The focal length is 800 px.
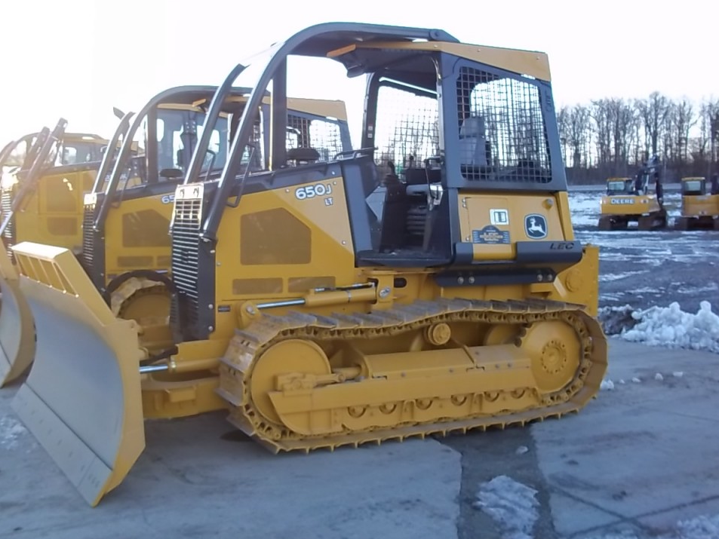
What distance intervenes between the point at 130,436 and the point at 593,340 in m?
3.96

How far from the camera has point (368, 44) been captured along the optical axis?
6.13 metres

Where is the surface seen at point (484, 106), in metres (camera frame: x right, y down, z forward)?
(1.00, -1.30, 6.43)

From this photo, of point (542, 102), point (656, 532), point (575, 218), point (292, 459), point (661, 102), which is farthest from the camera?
point (661, 102)

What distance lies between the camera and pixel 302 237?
6.02 meters

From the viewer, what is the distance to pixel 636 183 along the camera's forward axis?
1368 inches

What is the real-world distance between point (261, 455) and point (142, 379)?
39.1 inches

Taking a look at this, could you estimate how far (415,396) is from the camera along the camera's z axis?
5.91 meters

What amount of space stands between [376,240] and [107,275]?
3.76 meters

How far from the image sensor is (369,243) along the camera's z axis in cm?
626

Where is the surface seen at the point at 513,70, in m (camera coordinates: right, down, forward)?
(1.25, -1.61, 6.53)

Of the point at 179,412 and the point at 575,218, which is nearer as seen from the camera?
the point at 179,412

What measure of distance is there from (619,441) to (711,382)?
2400 millimetres

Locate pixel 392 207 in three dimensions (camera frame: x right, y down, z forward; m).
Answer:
(0.28, -0.52, 6.81)

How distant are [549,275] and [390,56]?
228cm

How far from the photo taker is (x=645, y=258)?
20.4 m

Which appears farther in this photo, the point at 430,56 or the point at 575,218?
the point at 575,218

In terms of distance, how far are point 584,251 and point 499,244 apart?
1253 millimetres

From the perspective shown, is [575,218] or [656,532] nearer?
[656,532]

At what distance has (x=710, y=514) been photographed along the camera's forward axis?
4.59m

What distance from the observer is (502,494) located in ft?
16.0

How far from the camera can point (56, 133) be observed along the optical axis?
1148 cm

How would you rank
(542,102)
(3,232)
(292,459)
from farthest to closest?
(3,232) → (542,102) → (292,459)
